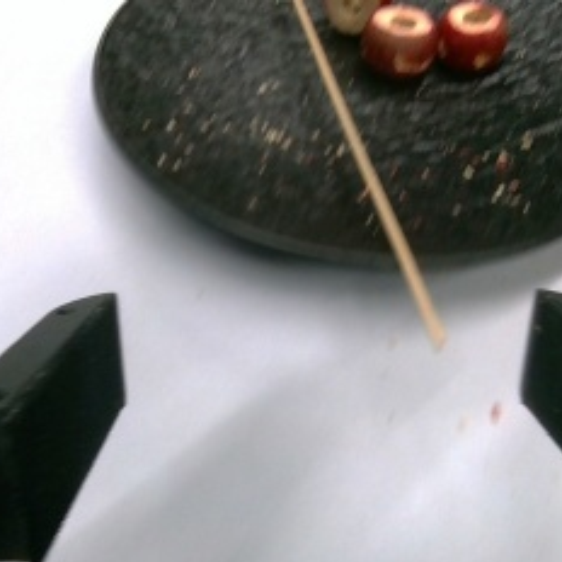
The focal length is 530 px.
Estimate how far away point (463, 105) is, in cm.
21.3
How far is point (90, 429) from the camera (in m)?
0.086
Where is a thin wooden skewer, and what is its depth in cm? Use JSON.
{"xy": [391, 226], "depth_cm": 16.1}
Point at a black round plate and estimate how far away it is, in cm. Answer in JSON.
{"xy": [505, 148], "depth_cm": 19.5}
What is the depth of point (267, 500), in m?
0.135
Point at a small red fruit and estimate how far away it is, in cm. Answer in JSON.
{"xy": [480, 54], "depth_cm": 21.5}
